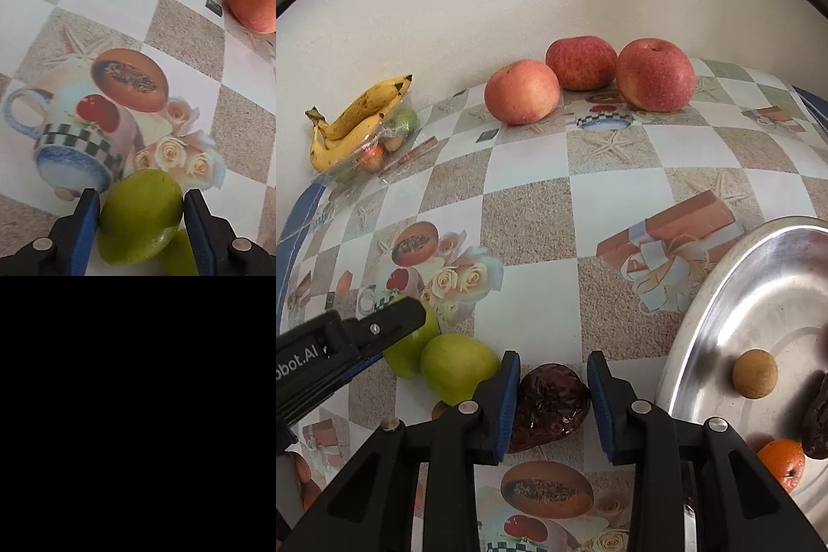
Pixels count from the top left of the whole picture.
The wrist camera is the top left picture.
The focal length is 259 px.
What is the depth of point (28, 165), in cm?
12.7
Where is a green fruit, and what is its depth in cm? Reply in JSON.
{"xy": [140, 221], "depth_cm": 10.6}
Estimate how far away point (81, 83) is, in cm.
15.0
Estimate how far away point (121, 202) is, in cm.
11.0
